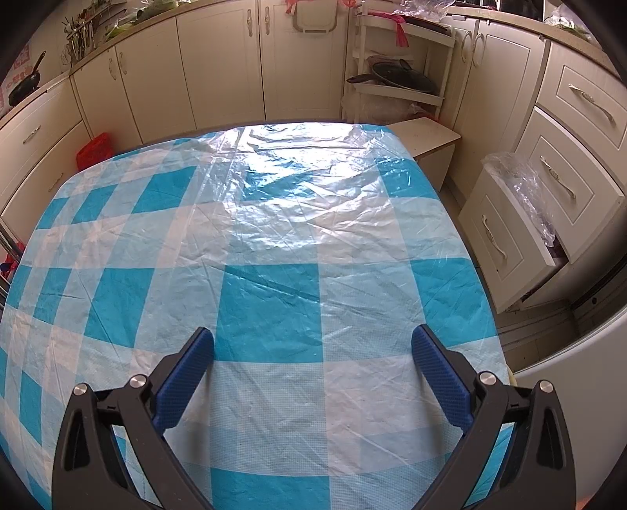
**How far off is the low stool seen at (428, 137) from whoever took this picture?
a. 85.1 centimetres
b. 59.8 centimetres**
b. 59.8 centimetres

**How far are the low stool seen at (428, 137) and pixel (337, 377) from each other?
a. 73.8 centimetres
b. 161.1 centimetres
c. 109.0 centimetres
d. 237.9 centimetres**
a. 73.8 centimetres

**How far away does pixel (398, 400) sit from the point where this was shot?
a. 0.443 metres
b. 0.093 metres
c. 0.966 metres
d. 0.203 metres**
b. 0.093 metres

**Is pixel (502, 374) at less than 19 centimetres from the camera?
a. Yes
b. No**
a. Yes

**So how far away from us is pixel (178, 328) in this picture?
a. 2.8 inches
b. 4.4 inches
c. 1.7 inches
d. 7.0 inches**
b. 4.4 inches

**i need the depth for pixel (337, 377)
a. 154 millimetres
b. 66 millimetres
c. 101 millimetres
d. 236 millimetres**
c. 101 millimetres

